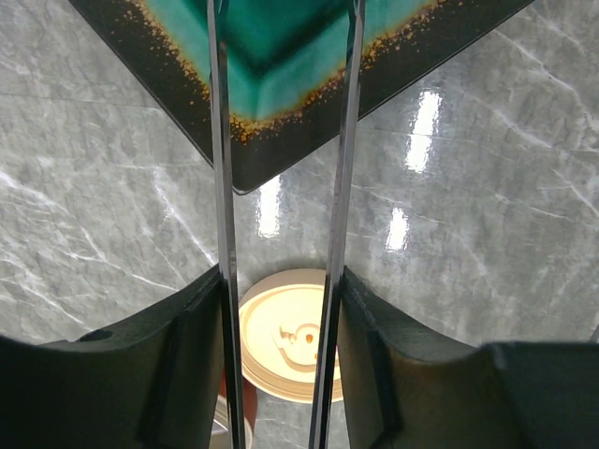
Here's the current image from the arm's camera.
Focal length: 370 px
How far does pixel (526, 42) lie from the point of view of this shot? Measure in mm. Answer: Approximately 180 millimeters.
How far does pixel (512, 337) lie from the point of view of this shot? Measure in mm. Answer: Approximately 268 millimeters.
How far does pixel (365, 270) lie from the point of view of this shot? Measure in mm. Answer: Approximately 251 millimeters.
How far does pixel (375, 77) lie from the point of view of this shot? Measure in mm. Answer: Approximately 175 millimeters.
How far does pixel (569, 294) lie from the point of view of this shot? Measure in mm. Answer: Approximately 247 millimeters.
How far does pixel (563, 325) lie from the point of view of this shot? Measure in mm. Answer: Approximately 259 millimeters.
